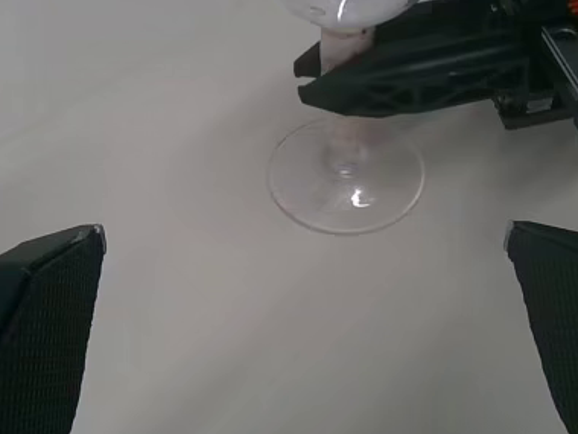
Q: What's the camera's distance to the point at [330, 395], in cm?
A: Approximately 21.2 cm.
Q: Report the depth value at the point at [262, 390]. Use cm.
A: Approximately 21.4 cm.
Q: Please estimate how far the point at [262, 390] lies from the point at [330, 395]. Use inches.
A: Approximately 0.9 in.
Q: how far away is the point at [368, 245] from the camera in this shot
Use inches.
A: Approximately 9.7 in.
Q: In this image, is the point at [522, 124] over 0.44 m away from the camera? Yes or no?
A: No.
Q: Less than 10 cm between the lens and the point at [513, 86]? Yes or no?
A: No.
